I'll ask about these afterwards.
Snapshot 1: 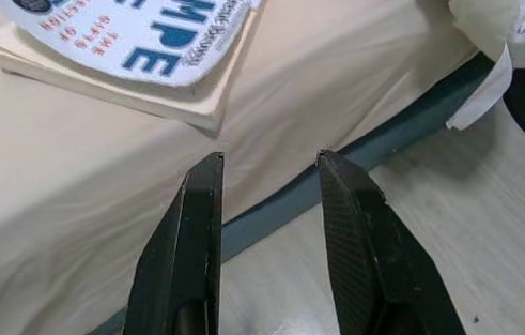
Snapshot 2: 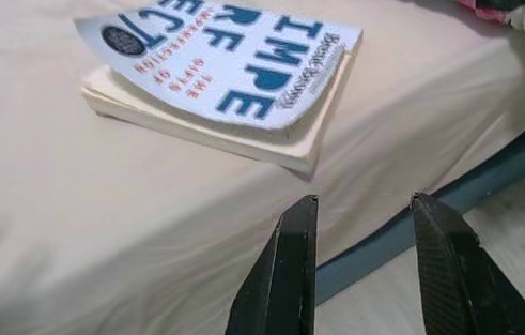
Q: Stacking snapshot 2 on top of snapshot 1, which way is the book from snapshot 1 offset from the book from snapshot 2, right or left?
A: left
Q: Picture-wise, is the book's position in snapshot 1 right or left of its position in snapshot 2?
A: left
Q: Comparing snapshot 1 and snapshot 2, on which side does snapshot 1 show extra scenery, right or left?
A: right
